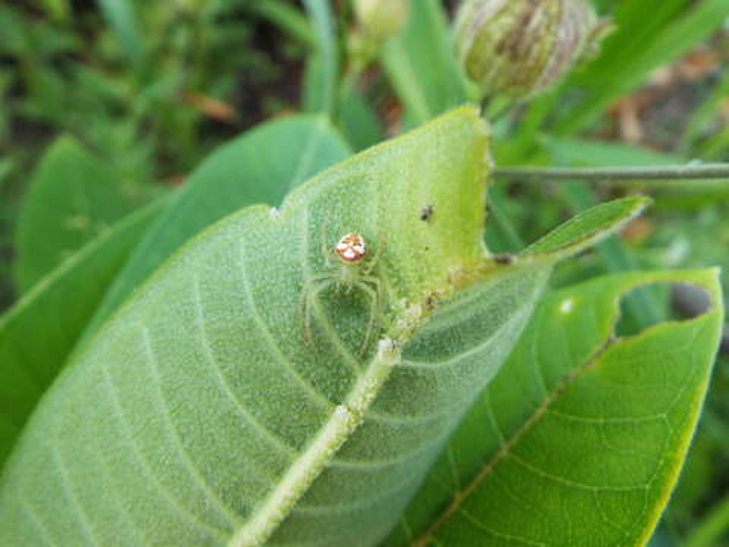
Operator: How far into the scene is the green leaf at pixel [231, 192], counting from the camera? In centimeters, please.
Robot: About 20.9cm
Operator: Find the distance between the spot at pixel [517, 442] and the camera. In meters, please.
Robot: About 0.175m
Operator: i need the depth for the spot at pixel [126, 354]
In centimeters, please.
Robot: About 15.0cm
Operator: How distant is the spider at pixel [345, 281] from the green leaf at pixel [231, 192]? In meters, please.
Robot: About 0.074m
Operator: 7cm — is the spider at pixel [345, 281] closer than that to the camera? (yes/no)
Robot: No
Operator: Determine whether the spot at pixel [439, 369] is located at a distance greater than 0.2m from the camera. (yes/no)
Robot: No
